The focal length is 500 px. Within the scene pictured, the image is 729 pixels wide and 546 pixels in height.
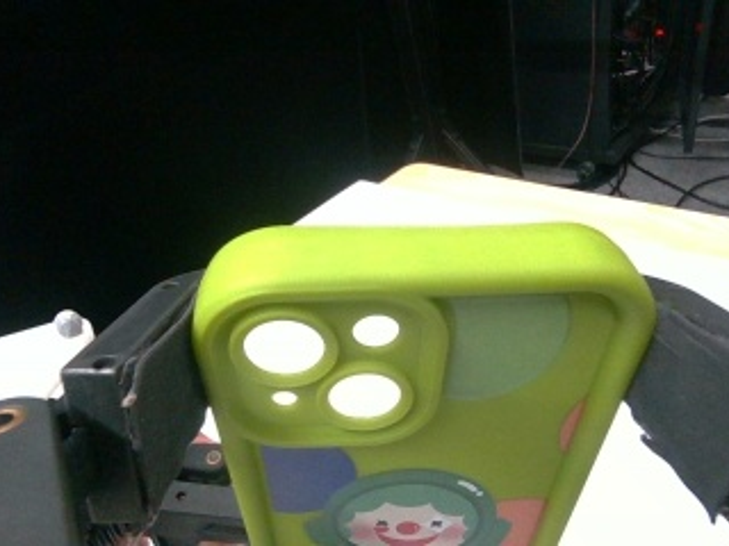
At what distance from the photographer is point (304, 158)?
1335 mm

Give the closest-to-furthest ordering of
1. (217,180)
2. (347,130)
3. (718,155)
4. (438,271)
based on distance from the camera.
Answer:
1. (438,271)
2. (217,180)
3. (347,130)
4. (718,155)

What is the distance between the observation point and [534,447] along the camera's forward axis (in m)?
0.092

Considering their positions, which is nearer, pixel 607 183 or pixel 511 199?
pixel 511 199

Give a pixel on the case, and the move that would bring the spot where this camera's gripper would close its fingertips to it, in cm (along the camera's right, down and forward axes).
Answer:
(418, 410), offset (0.1, 1.7, -2.8)

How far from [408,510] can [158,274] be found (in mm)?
1097

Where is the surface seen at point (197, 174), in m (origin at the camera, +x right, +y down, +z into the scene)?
(-0.374, -0.222, 1.105)

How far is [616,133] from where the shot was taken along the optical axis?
5.206ft

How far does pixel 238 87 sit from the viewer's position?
1133 mm

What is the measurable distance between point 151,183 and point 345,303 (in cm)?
107.0

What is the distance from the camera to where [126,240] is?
1.020 metres

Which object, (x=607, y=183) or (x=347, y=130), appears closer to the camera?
(x=347, y=130)

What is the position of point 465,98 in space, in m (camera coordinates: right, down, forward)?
(0.312, -0.536, 1.519)

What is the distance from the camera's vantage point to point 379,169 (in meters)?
1.574

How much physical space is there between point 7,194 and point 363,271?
39.46 inches

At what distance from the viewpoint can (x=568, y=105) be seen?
146.6cm

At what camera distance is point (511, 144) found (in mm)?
1537

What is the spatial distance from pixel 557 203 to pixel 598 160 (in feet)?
4.066
